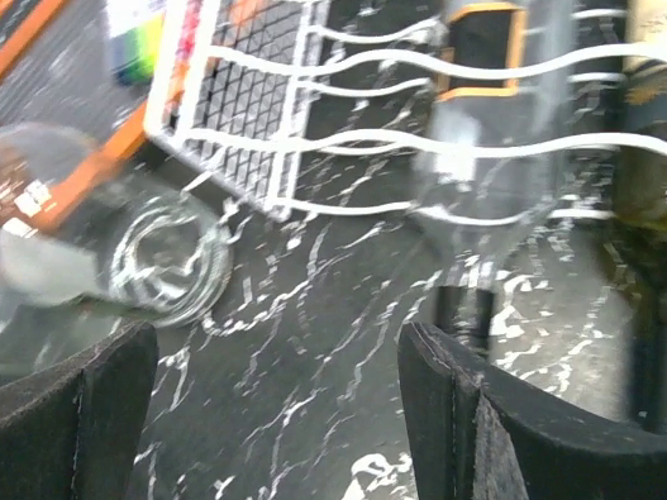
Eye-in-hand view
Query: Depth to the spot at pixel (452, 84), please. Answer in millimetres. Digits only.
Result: 270
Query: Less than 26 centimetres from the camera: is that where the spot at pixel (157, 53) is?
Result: No.
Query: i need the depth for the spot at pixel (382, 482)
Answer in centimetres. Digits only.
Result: 31.4
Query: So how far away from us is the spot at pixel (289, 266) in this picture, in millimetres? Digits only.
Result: 365
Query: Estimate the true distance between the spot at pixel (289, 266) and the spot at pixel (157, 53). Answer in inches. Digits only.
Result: 7.5
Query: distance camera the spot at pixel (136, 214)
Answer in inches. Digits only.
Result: 11.6
